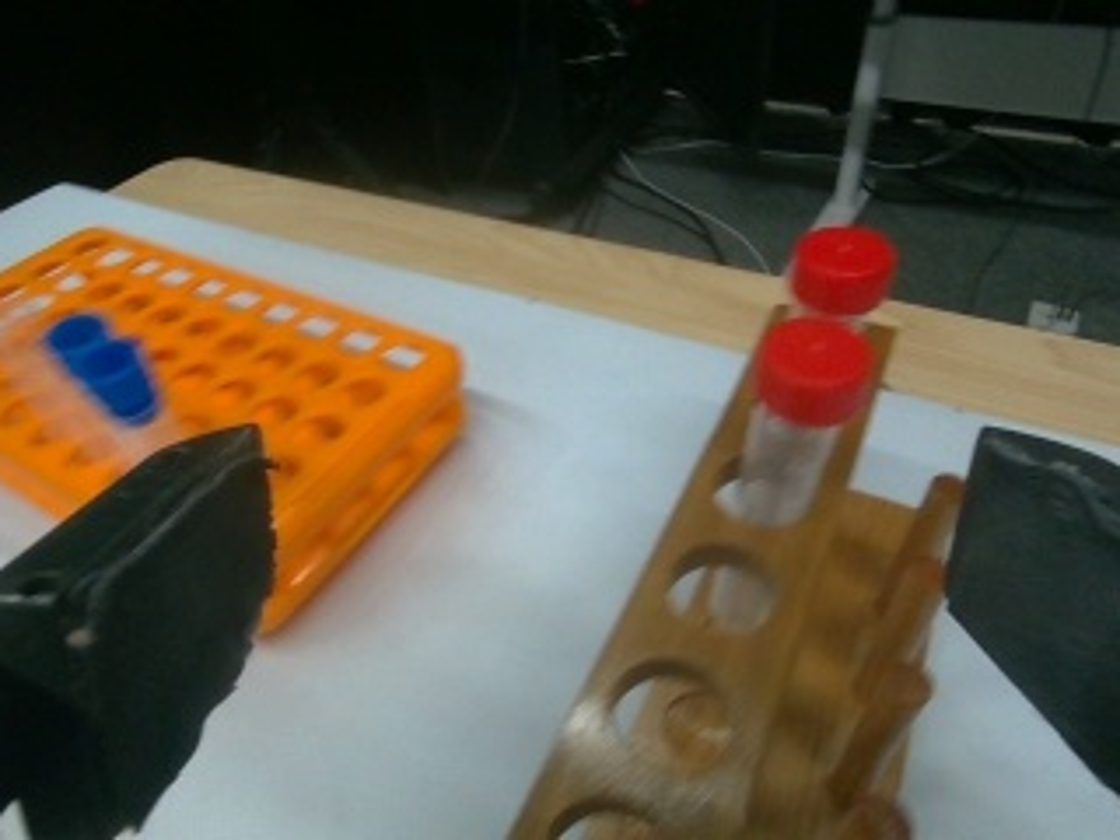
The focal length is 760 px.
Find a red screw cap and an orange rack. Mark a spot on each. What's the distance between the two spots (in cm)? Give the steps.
Red screw cap: pixel (813, 383), depth: about 13.6 cm
Orange rack: pixel (267, 358), depth: about 29.9 cm
Difference in the image plane: about 15.5 cm
Depth difference = 29.9 - 13.6 = 16.3 cm
Total distance = sqrt(difference in the image plane^2 + depth difference^2) = sqrt(15.5^2 + 16.3^2) = 22.5 cm
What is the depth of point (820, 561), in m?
0.162
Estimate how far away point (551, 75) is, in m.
1.491
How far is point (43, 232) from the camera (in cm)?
49.9
